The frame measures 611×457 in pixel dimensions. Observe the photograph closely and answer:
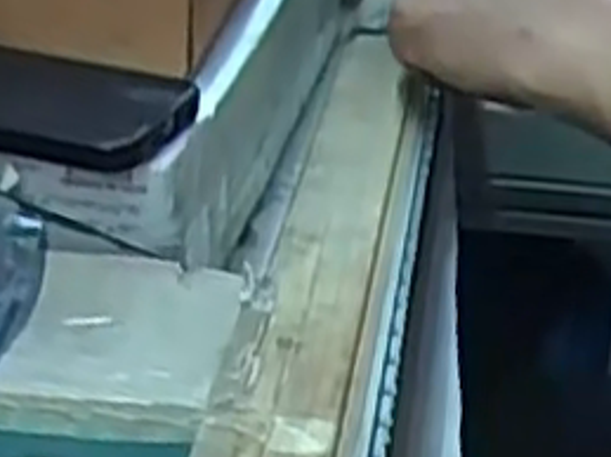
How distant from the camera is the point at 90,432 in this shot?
0.434 metres

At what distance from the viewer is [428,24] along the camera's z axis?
2.082 ft

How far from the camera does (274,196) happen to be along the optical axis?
74.4cm

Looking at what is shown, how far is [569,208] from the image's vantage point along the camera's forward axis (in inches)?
39.39

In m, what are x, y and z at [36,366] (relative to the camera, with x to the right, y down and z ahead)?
(-0.086, 0.044, 0.466)

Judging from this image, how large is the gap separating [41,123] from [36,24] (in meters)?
0.049

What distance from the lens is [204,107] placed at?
571mm

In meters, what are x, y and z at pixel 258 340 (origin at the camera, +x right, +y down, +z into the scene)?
(-0.016, 0.037, 0.481)

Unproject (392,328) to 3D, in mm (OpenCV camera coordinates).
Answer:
(31, 35, 517)

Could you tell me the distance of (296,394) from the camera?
1.489 feet

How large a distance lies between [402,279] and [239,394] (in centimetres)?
11.8

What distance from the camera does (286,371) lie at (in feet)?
1.534

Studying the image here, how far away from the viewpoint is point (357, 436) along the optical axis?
0.443 meters

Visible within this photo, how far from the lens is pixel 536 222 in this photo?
101.5 cm
